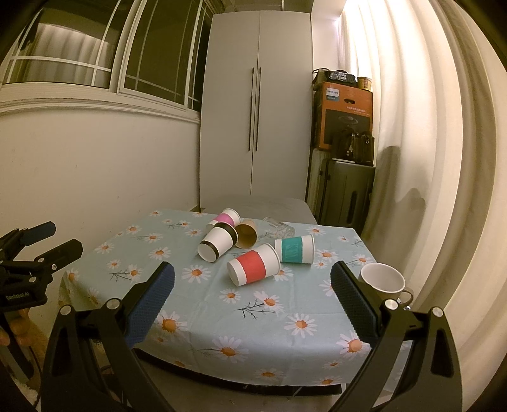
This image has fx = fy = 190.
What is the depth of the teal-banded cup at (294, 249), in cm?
44.1
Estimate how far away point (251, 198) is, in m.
1.090
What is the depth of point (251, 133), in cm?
162.1
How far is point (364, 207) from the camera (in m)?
1.149
